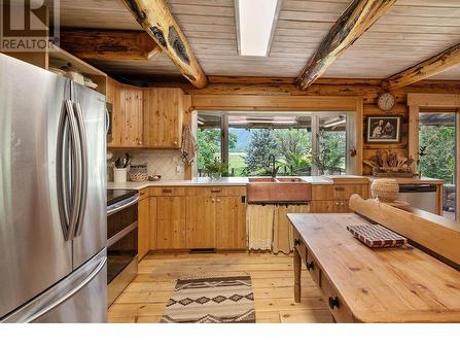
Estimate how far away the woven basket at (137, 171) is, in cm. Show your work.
Endpoints: (128, 172), (147, 172)
Real size ≈ 27.7 cm
Size in pixels = 147 - 128 = 19 px
Focal length ≈ 260 px
Depth = focal length * real size / size in pixels = 260 * 27.7 / 19 = 379.1 cm
